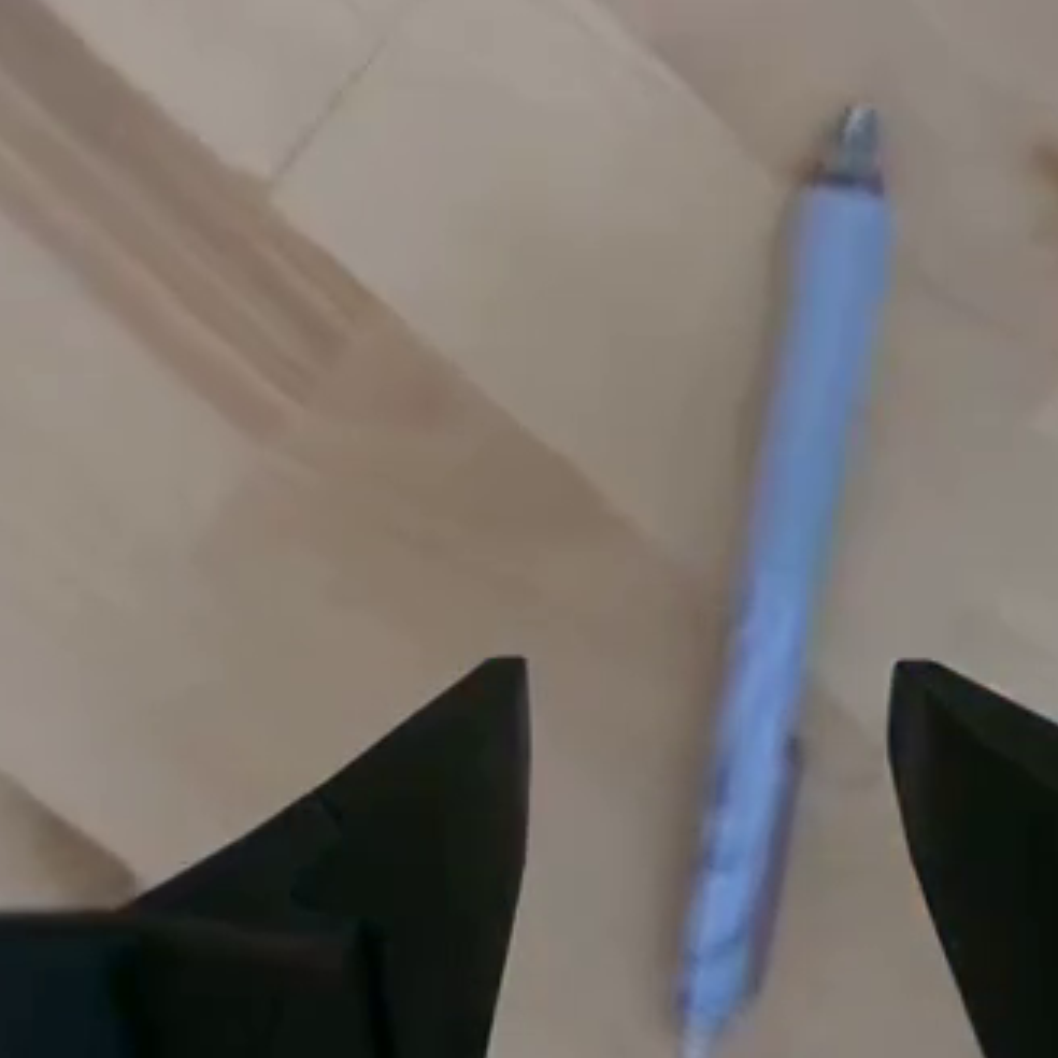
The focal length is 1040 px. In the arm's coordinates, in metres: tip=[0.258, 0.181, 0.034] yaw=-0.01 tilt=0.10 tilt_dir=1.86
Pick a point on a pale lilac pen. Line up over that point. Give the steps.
Pale lilac pen: pixel (778, 585)
Where the gripper would land: (686, 571)
Error right in the image ≈ 0.013 m
Error up in the image ≈ -0.001 m
Image right, in the arm's axes = (cos(yaw), sin(yaw)) = (cos(-0.01), sin(-0.01)) = (1.000, -0.010)
Image up, in the arm's axes = (-sin(yaw), cos(yaw)) = (0.010, 1.000)
Move = error right * image right + error up * image up = 0.013 * (1.000, -0.010) + (-0.001) * (0.010, 1.000) = (0.013, -0.001) m
New position = tip + move = (0.258, 0.181) + (0.013, -0.001) = (0.271, 0.180) m
Length of the move = sqrt(0.013^2 + (-0.001)^2) = 0.013 m
Lined up already (within 0.02 m)? 0.013 < 0.02, so yes
